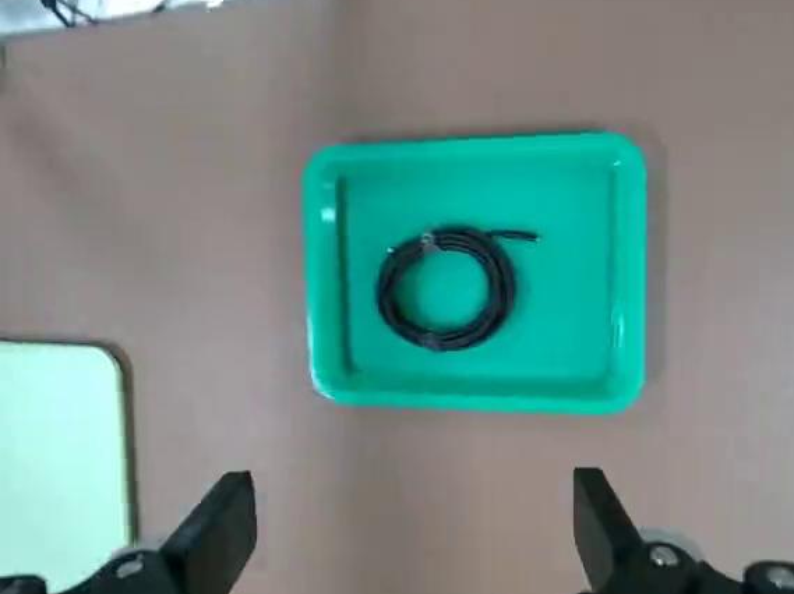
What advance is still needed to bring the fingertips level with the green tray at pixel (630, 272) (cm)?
35.9 cm

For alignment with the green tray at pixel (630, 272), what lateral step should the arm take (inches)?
right by 7.0 in

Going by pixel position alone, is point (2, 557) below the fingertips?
yes

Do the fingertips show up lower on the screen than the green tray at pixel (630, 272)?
yes

